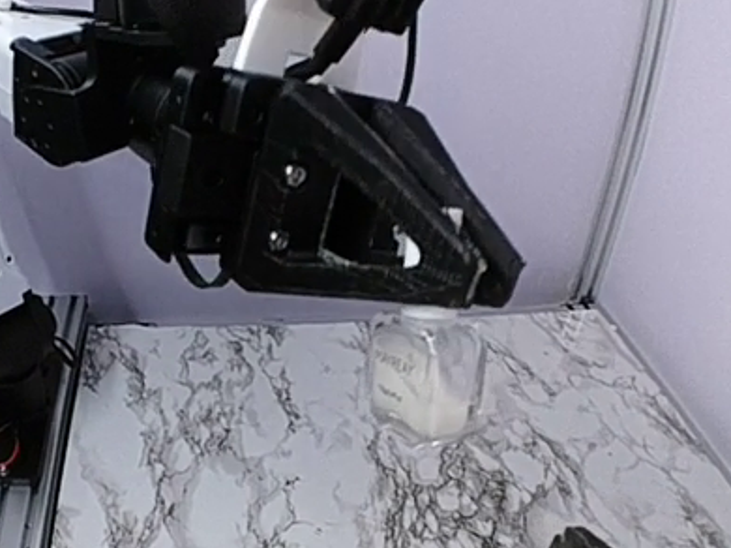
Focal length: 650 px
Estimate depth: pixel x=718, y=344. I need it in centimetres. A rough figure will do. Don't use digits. seventy-one centimetres
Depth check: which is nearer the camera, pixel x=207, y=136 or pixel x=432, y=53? pixel x=207, y=136
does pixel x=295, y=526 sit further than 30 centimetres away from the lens yes
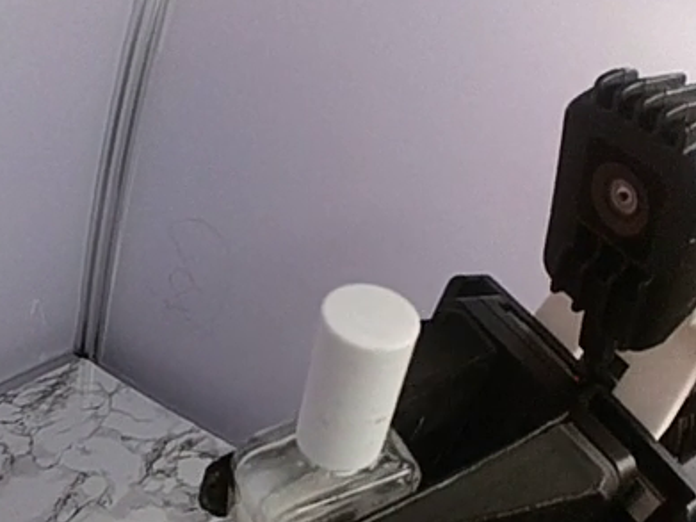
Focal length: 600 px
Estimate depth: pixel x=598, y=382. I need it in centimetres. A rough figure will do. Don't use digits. fifteen centimetres
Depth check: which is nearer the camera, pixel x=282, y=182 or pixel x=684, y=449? pixel x=684, y=449
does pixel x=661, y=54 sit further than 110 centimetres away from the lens no
